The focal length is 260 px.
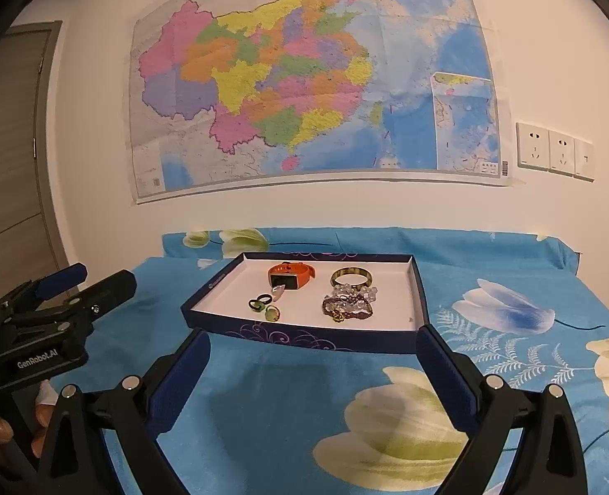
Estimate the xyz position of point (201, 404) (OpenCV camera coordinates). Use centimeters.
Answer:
(-9.8, 14.6, 19.1)

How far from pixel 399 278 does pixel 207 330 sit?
28.7 centimetres

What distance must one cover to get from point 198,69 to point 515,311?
2.467 ft

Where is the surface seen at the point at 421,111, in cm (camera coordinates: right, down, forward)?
(20.5, -24.6, 37.1)

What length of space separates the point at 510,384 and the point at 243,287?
15.10 inches

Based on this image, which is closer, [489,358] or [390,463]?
[390,463]

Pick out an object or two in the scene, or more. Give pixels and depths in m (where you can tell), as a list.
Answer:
- shallow dark blue box [310, 337]: 0.250 m
- orange watch [291, 275]: 0.366 m
- green-gold bangle [350, 277]
- door [16, 138]
- green stone ring [274, 313]

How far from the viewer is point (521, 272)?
0.325 meters

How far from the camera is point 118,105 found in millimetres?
542

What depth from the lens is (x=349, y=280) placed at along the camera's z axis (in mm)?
382

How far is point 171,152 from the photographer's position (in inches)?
21.54

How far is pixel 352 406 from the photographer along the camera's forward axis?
18.2cm

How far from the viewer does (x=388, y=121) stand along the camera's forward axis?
0.396 meters

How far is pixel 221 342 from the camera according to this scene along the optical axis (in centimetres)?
27.7

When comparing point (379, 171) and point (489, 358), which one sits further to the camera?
point (379, 171)

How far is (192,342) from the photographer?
0.297 ft

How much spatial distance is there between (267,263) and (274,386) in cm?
26.0

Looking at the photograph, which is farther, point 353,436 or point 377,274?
point 377,274
